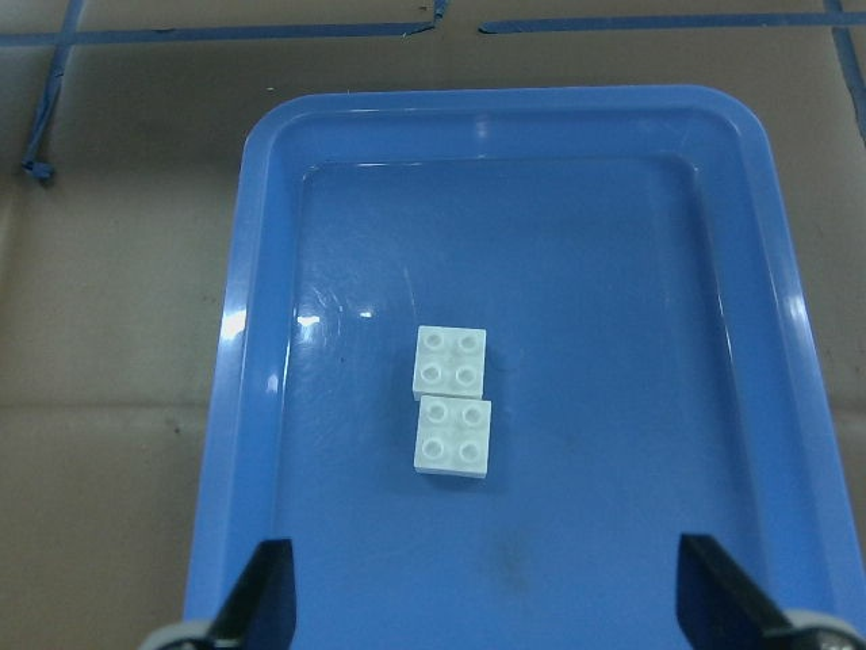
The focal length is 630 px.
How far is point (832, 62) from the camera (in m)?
0.36
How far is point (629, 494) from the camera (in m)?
0.28
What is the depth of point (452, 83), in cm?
36.9
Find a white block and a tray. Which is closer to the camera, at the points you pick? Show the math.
White block: at (452, 443), depth: about 27.5 cm
Tray: at (600, 226), depth: about 33.1 cm
Depths: 27.5 < 33.1
Closer: white block
